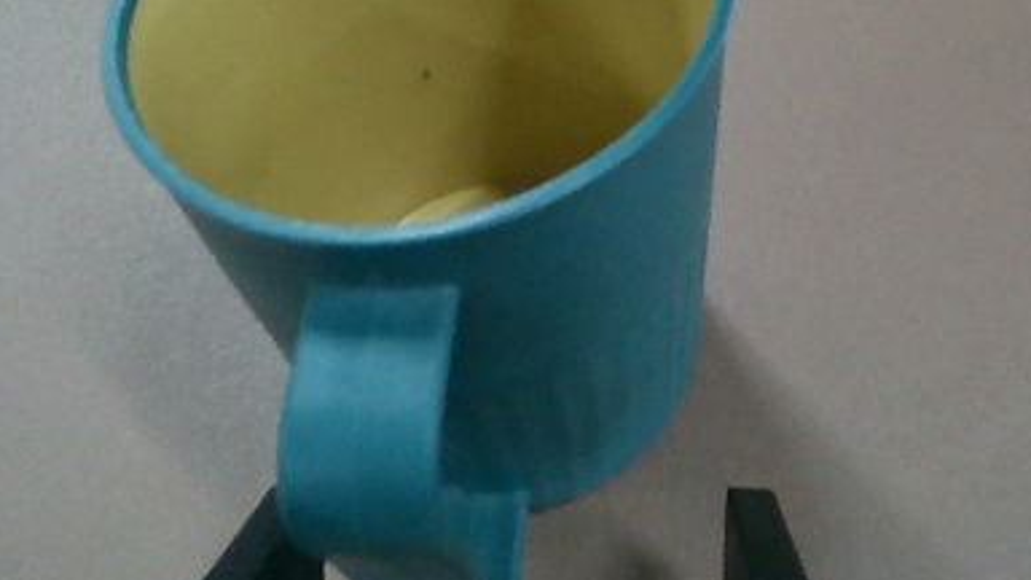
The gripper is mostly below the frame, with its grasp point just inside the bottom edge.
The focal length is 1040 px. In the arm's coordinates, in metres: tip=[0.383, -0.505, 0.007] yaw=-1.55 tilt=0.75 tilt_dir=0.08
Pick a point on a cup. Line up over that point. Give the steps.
Cup: at (412, 49)
Spot straight below the gripper: (520, 574)
Offset right in the image ≈ -0.017 m
Offset up in the image ≈ 0.082 m
Image right, in the arm's axes = (cos(yaw), sin(yaw)) = (cos(-1.55), sin(-1.55)) = (0.021, -1.000)
Image up, in the arm's axes = (-sin(yaw), cos(yaw)) = (1.000, 0.021)
Move = offset right × image right + offset up × image up = -0.017 × (0.021, -1.000) + 0.082 × (1.000, 0.021) = (0.082, 0.019) m
Goal = tip + move = (0.383, -0.505) + (0.082, 0.019) = (0.465, -0.486) m
Length of the move = √(0.082² + 0.019²) = 0.084 m
Lined up to begin with (within 0.02 m)? 0.084 ≥ 0.02, so no
